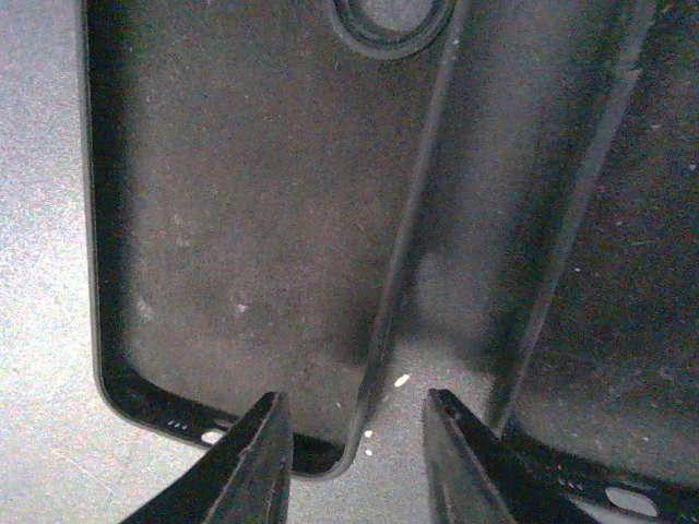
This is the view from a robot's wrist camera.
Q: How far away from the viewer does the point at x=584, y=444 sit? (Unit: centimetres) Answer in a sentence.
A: The z-distance from the camera to the point at x=584, y=444 is 10 centimetres.
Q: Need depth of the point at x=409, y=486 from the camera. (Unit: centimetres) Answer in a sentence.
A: The point at x=409, y=486 has a depth from the camera of 12 centimetres.
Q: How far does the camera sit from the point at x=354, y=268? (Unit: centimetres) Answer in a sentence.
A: The camera sees the point at x=354, y=268 at a depth of 10 centimetres.
